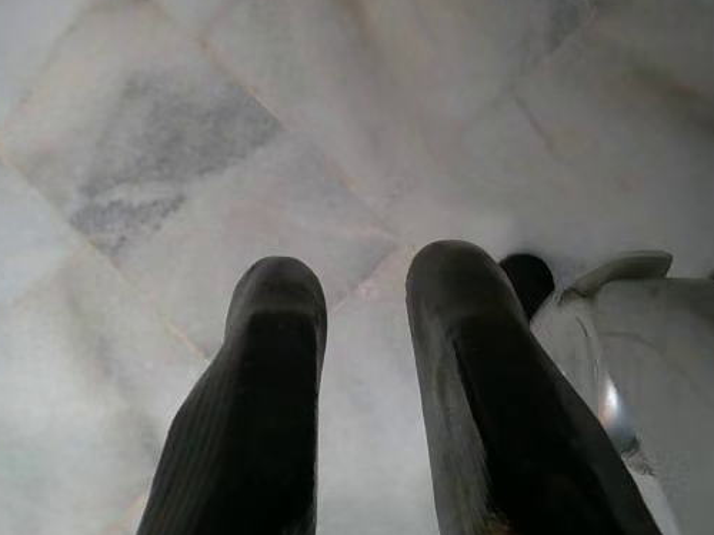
1. Quick one: depth of the spot at pixel (524, 199)? Use centimeters. Roughly is fine. Write numbers in words.
sixty-one centimetres
2. What's the distance to the spot at pixel (389, 103) from the camera position? Use centimeters. Roughly is fine. Write numbers in words.
sixty-one centimetres
3. Need depth of the spot at pixel (113, 16) from the camera. Use centimeters. Roughly is fine. Write numbers in words.
sixty-one centimetres
4. Depth reading at the spot at pixel (267, 220)? Use centimeters. Roughly is fine. Write numbers in words.
sixty-three centimetres
